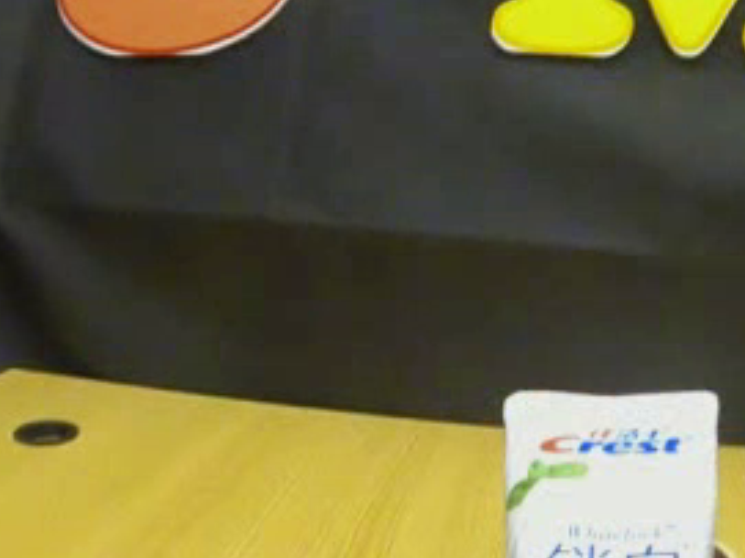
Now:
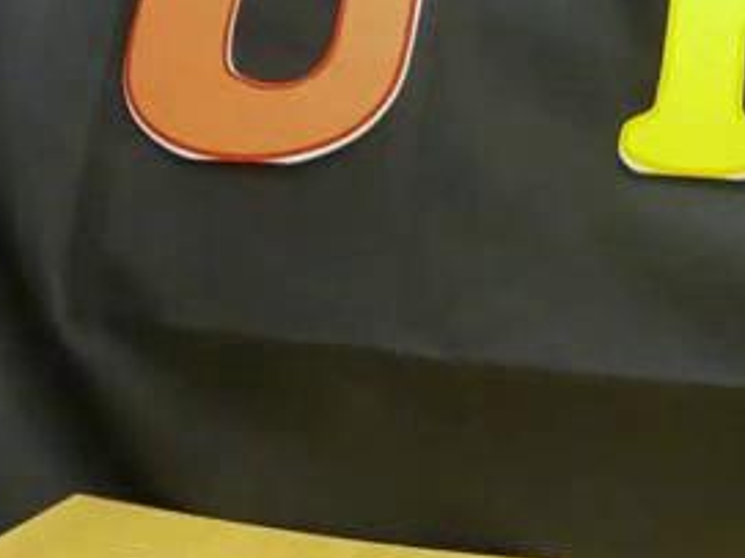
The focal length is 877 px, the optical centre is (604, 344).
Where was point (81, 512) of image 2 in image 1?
[11, 383]
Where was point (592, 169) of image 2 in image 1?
[470, 52]
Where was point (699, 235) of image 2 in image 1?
[567, 109]
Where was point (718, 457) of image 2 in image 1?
[584, 317]
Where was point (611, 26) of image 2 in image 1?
out of view
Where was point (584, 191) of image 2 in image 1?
[462, 72]
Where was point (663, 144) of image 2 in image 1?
[532, 25]
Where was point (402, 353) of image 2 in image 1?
[295, 223]
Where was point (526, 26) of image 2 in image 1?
out of view
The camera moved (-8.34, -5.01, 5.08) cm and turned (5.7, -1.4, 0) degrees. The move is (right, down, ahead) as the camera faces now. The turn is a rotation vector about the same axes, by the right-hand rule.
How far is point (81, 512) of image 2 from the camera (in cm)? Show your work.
In image 1: (11, 383)
Lens distortion: too large to triangulate
Estimated depth ≈ 59.1 cm
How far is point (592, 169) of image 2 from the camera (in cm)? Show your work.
In image 1: (470, 52)
Lens distortion: too large to triangulate
Estimated depth ≈ 62.7 cm
